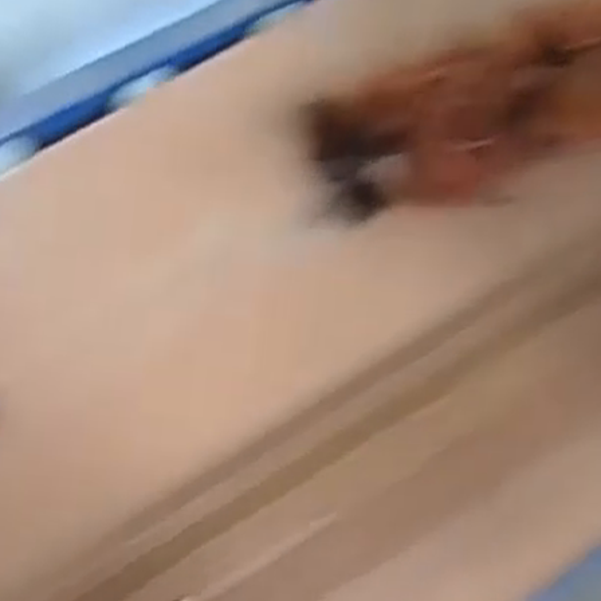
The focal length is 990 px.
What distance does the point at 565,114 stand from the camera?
0.949m

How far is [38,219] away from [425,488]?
1.434 feet

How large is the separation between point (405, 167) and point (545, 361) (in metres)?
0.230

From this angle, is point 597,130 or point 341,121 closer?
point 341,121

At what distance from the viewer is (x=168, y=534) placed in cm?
76.9

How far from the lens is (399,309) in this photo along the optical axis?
90.9 centimetres

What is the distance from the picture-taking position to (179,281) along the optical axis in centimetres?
92.4

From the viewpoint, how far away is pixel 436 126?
0.945m

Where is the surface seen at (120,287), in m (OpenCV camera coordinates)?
(-0.168, -0.011, 0.916)

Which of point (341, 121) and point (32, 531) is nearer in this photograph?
point (32, 531)

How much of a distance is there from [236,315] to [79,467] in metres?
0.205

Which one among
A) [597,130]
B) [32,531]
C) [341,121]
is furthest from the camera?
[597,130]

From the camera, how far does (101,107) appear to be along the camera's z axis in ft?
3.349

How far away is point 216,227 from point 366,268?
0.147 meters

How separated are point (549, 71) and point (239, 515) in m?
0.497

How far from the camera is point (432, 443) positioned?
797 mm

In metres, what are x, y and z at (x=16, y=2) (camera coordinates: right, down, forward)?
(-0.385, -0.400, 1.364)

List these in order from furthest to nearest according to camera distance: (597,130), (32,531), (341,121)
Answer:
(597,130), (341,121), (32,531)

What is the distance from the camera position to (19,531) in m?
0.764

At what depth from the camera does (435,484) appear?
0.806 metres

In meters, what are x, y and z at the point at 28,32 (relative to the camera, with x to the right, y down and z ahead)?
(-0.379, -0.369, 1.400)

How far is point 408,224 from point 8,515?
44.3cm
